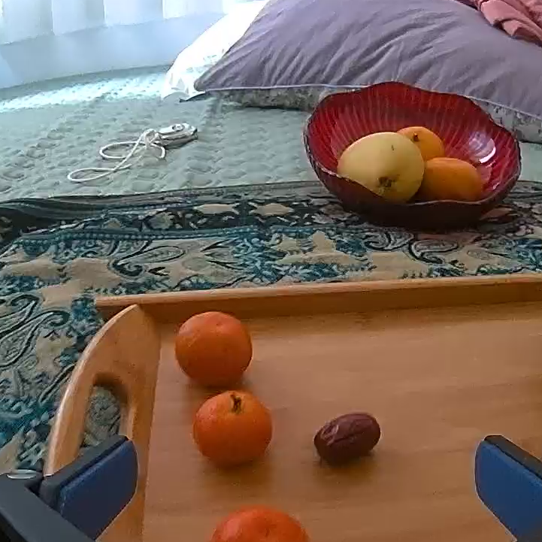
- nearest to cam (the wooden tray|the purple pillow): the wooden tray
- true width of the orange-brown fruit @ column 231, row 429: 3.5 cm
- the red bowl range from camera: 57.6 cm
